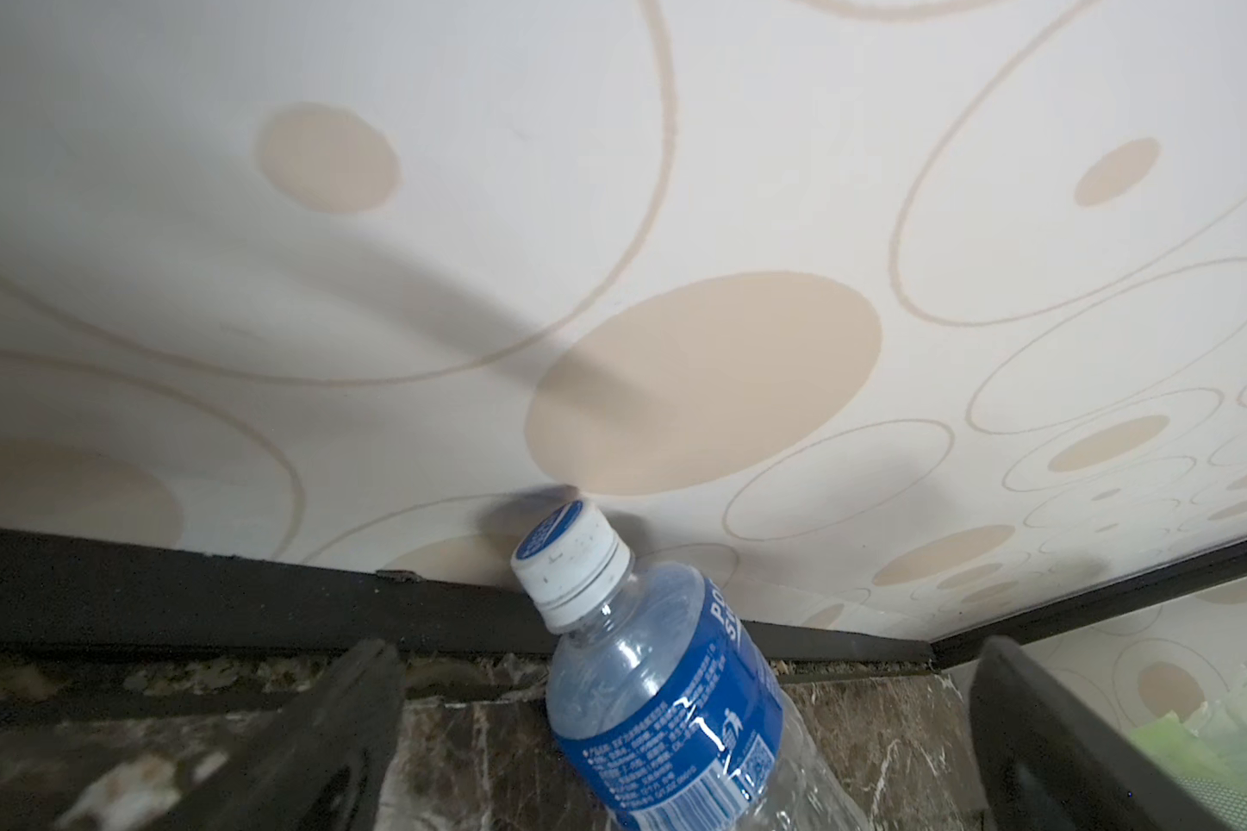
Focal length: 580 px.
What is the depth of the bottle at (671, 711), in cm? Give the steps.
Actual size ≈ 6.1 cm
Opposite edges: (579, 772), (760, 653)
Size in pixels = √((760 − 579)² + (772 − 653)²) = 217 px
Depth = focal length × actual size / size in pixels = 580 × 6.1 / 217 = 16.3 cm
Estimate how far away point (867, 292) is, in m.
0.146
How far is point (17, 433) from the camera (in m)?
0.106
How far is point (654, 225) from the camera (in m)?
0.110
